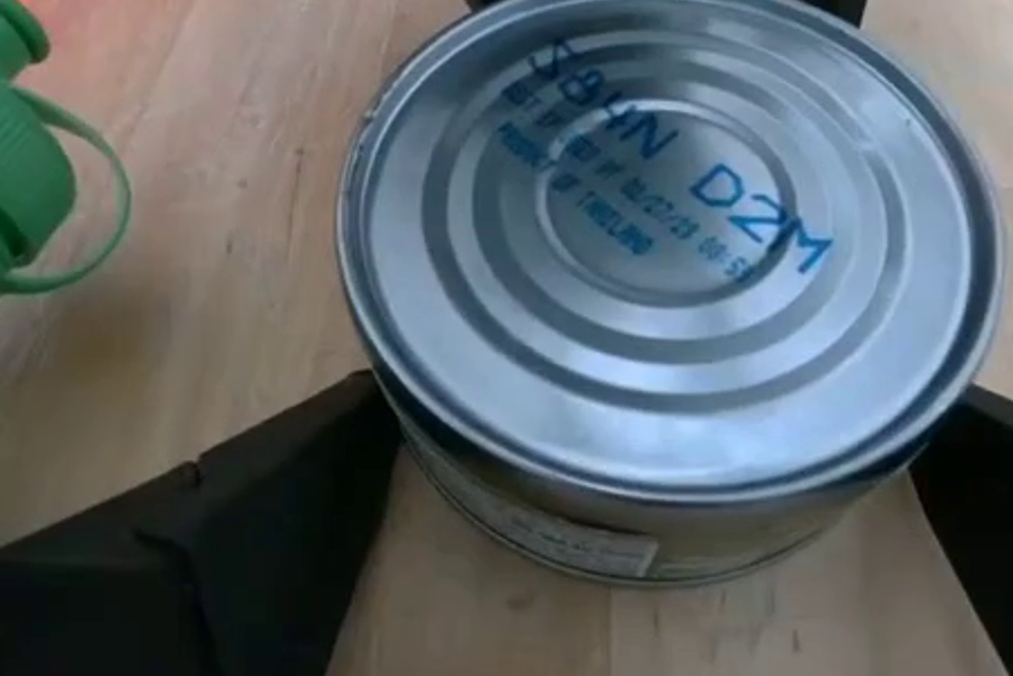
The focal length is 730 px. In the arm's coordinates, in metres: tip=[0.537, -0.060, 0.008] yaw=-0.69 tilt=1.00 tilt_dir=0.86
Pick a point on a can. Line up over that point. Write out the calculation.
Can: at (672, 252)
Where the gripper would land: (646, 397)
Offset right in the picture ~ -0.002 m
Offset up in the picture ~ -0.001 m
Picture right, in the arm's axes = (cos(yaw), sin(yaw)) = (cos(-0.69), sin(-0.69)) = (0.771, -0.637)
Picture up, in the arm's axes = (-sin(yaw), cos(yaw)) = (0.637, 0.771)
Move = offset right * picture right + offset up * picture up = -0.002 * (0.771, -0.637) + (-0.001) * (0.637, 0.771) = (-0.002, 0.001) m
Goal = tip + move = (0.537, -0.060) + (-0.002, 0.001) = (0.535, -0.059) m
Distance to move = sqrt((-0.002)**2 + 0.001**2) = 0.002 m
Lined up to begin with (within 0.02 m)? 0.002 < 0.02, so yes
